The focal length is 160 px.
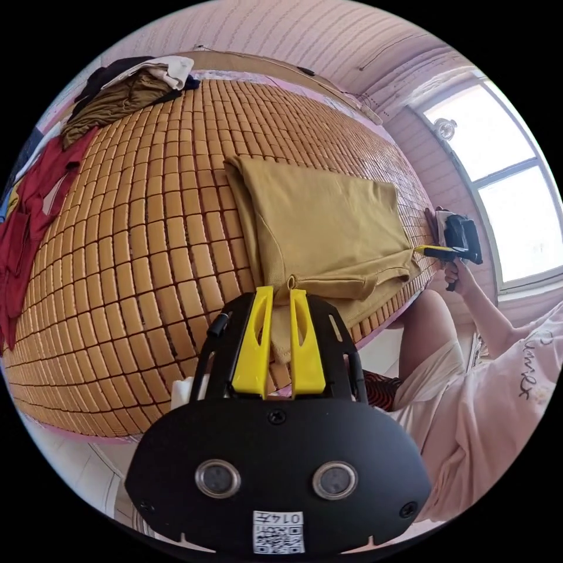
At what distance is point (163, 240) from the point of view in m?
0.149

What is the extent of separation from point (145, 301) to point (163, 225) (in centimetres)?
8.6

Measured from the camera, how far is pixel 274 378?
0.182 metres

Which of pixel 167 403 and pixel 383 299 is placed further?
pixel 383 299

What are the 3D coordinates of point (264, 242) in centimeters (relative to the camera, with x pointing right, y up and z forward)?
(-2.4, 5.5, 19.7)

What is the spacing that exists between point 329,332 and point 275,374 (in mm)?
133

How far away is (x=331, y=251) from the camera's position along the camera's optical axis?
0.247m

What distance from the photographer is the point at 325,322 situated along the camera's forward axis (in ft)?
0.296

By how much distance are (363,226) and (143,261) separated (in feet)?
1.196

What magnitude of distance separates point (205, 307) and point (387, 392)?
0.437m

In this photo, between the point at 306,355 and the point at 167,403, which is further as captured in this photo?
the point at 167,403

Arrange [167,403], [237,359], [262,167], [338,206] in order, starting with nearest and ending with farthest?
1. [237,359]
2. [167,403]
3. [262,167]
4. [338,206]

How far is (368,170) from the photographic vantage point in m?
0.380

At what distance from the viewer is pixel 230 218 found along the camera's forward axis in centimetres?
18.7

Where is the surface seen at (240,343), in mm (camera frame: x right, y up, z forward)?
(-22, -28, 77)

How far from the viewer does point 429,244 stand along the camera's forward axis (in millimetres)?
516

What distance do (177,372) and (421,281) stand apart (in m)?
0.618

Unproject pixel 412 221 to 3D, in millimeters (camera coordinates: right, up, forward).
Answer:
(463, 237, 459)

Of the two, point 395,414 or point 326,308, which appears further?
point 395,414

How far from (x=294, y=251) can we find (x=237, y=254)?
0.245 feet

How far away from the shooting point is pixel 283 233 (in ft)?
0.703

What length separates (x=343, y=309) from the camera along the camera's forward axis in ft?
0.779

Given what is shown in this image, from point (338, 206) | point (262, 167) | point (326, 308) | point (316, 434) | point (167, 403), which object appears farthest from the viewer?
point (338, 206)
